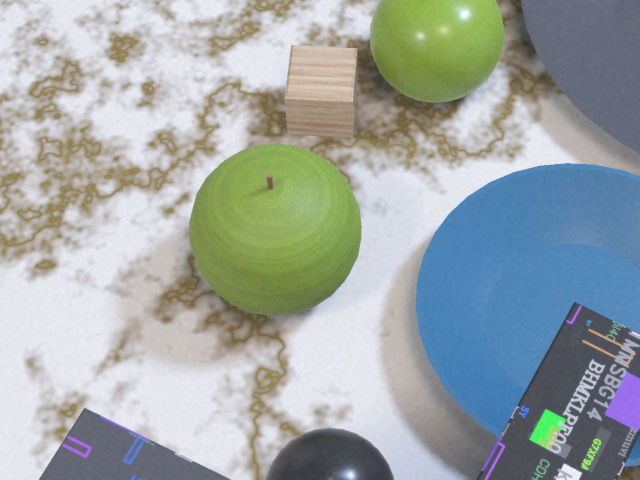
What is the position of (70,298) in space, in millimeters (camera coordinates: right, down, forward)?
(-124, 29, 586)

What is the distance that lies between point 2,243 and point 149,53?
0.454 ft

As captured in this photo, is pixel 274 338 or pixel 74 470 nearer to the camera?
pixel 74 470

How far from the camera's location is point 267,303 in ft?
1.76

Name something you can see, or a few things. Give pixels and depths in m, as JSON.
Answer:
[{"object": "cube", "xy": [321, 91], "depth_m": 0.601}]

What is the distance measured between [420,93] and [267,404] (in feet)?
0.59

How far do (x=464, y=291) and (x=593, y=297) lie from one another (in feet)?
0.21

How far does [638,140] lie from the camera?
1.975 ft

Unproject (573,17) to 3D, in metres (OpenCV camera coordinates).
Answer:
(0.140, -0.123, 0.651)

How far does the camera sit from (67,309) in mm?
583

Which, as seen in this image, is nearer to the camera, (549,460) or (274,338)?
(549,460)

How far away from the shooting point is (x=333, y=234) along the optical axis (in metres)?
0.53

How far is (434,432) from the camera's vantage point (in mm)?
546

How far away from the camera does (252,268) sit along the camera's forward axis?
523 mm

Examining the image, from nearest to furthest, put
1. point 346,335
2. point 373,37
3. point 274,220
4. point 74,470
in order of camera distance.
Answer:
point 74,470
point 274,220
point 346,335
point 373,37

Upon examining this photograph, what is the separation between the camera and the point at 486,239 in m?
0.58

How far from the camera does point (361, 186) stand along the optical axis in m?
0.61

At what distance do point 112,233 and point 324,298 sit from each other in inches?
4.90
